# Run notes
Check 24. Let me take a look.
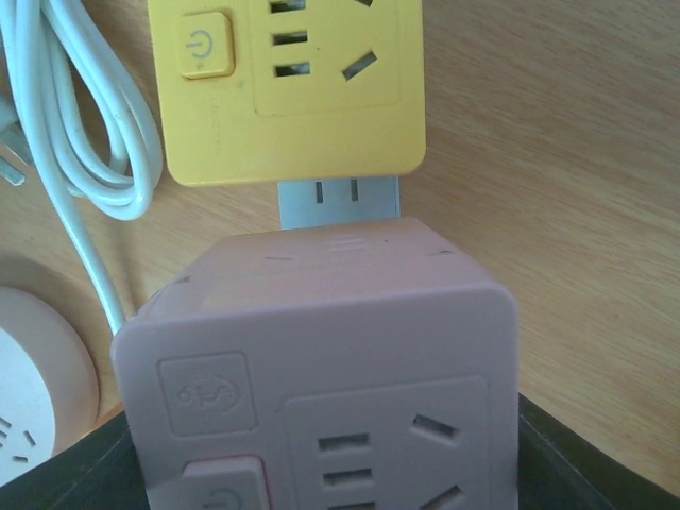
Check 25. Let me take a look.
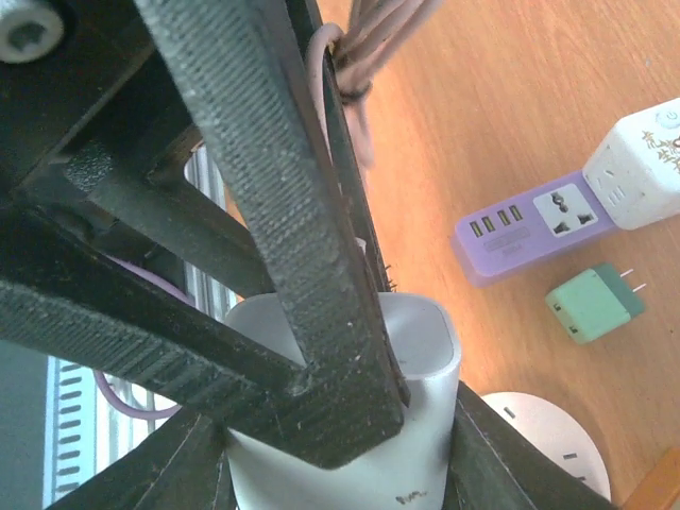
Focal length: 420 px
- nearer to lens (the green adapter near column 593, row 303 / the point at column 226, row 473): The point at column 226, row 473
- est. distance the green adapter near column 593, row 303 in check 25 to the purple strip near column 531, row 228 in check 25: 0.064 metres
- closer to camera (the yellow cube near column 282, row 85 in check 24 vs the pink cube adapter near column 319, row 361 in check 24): The pink cube adapter
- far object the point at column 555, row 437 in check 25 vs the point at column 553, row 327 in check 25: The point at column 553, row 327 in check 25
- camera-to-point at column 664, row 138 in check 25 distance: 0.243 metres
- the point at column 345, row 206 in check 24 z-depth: 0.150 metres
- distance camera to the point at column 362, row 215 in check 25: 0.089 metres
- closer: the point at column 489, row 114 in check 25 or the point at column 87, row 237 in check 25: The point at column 87, row 237 in check 25
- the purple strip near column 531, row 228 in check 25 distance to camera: 0.297 metres
